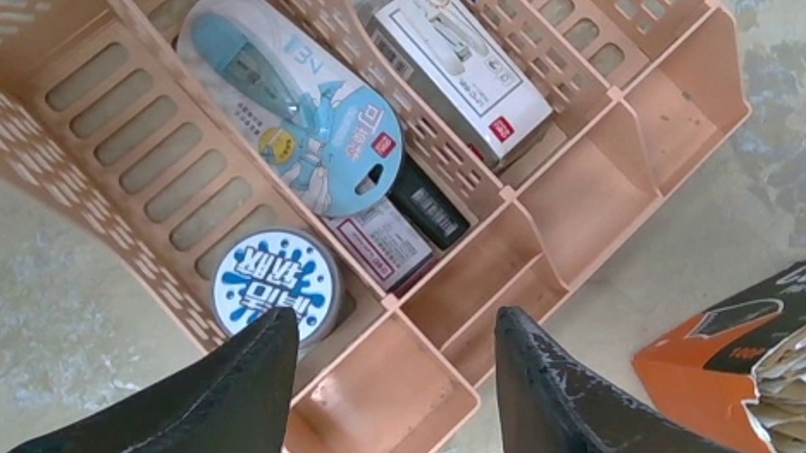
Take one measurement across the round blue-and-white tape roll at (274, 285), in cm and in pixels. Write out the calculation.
True span ≈ 6.4 cm
Opposite edges: (215, 268), (339, 305)
Span in the image = √((339 - 215)² + (305 - 268)²) = 129 px
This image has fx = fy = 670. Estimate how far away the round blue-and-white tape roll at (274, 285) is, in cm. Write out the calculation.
Depth = focal length · true span / span in the image = 670 · 6.4 / 129 = 33.2 cm
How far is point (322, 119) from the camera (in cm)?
39.7
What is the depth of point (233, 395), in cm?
9.5
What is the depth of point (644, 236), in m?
0.433
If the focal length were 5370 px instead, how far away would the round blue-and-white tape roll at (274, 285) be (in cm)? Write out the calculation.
Depth = focal length · true span / span in the image = 5370 · 6.4 / 129 = 266.4 cm
